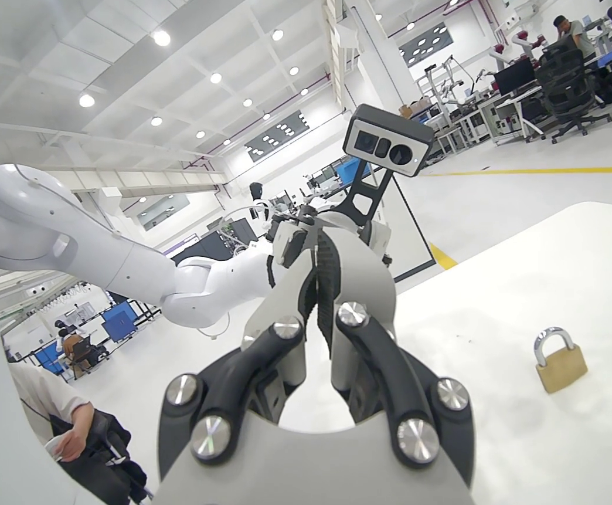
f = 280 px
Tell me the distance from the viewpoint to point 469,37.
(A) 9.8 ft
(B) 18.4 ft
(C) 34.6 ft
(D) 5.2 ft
(B) 18.4 ft
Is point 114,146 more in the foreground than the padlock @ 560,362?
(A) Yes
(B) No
(B) No
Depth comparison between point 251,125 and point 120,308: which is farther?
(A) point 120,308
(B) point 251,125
(B) point 251,125
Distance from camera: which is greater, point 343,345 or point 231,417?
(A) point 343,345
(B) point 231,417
(A) point 343,345
